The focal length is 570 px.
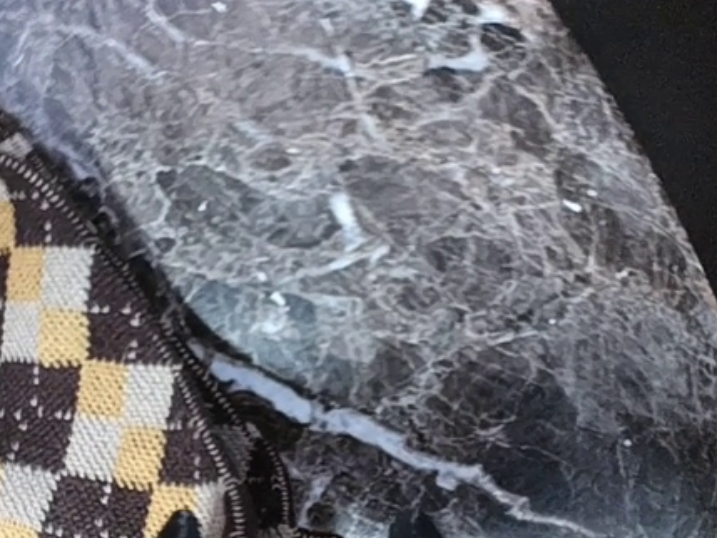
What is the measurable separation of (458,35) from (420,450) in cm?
8.6

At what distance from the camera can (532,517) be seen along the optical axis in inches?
4.38

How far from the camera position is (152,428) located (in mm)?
103

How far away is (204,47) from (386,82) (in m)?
0.041

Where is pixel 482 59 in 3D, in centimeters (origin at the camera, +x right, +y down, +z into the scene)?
(2.6, -4.3, 11.1)

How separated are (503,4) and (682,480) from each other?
0.109 meters

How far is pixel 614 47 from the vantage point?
0.345 ft

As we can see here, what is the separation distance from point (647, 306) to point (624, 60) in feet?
0.165

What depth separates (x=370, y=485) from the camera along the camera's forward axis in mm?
115

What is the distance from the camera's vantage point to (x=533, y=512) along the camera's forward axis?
111 mm

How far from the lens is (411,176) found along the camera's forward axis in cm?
11.3

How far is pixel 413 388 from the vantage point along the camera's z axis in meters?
0.114

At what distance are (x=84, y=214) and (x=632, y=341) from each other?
0.123 metres

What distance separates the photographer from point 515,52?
0.110m

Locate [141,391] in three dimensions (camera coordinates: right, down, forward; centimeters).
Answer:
(-4.2, 2.4, 10.5)

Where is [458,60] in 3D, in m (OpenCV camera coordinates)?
(0.021, -0.042, 0.111)

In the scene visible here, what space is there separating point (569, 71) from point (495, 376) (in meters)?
0.064

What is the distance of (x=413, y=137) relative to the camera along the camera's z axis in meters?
0.113
